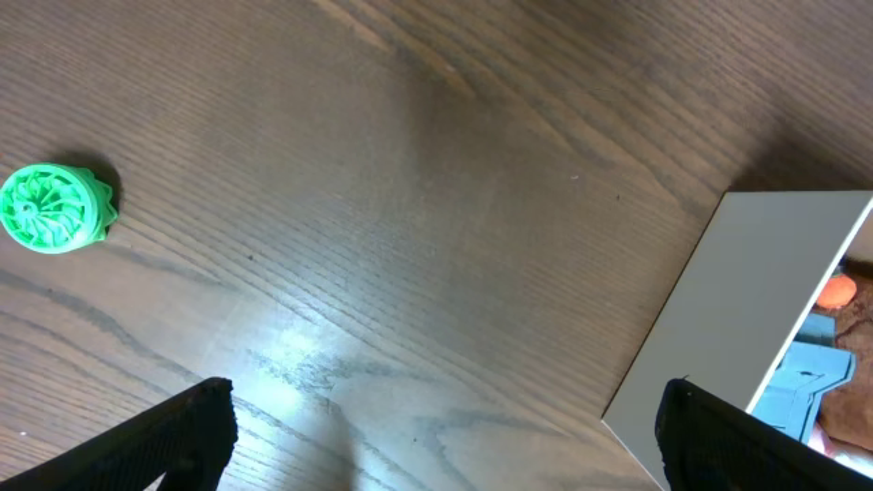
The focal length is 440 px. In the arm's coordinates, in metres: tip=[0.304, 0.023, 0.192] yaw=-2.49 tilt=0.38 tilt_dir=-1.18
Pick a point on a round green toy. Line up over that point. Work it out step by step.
Round green toy: pixel (59, 212)
Where the gripper would land: (405, 270)
Offset right in the image ≈ -0.199 m
Offset up in the image ≈ 0.037 m
Image right, in the arm's axes = (cos(yaw), sin(yaw)) = (cos(-2.49), sin(-2.49)) = (-0.795, -0.606)
Image up, in the arm's axes = (-sin(yaw), cos(yaw)) = (0.606, -0.795)
Move = offset right * image right + offset up * image up = -0.199 * (-0.795, -0.606) + 0.037 * (0.606, -0.795) = (0.181, 0.091) m
New position = tip + move = (0.304, 0.023) + (0.181, 0.091) = (0.485, 0.114) m
Length of the move = sqrt(0.181^2 + 0.091^2) = 0.203 m
Lined up to begin with (within 0.02 m)? 0.203 >= 0.02, so no
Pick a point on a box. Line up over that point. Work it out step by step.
Box: pixel (780, 236)
Where the gripper would land: (405, 270)
Offset right in the image ≈ 0.207 m
Offset up in the image ≈ 0.028 m
Image right, in the arm's axes = (cos(yaw), sin(yaw)) = (cos(-2.49), sin(-2.49)) = (-0.795, -0.606)
Image up, in the arm's axes = (-sin(yaw), cos(yaw)) = (0.606, -0.795)
Move = offset right * image right + offset up * image up = 0.207 * (-0.795, -0.606) + 0.028 * (0.606, -0.795) = (-0.148, -0.148) m
New position = tip + move = (0.304, 0.023) + (-0.148, -0.148) = (0.156, -0.125) m
Length of the move = sqrt((-0.148)^2 + (-0.148)^2) = 0.209 m
Lined up to begin with (within 0.02 m)? 0.209 >= 0.02, so no
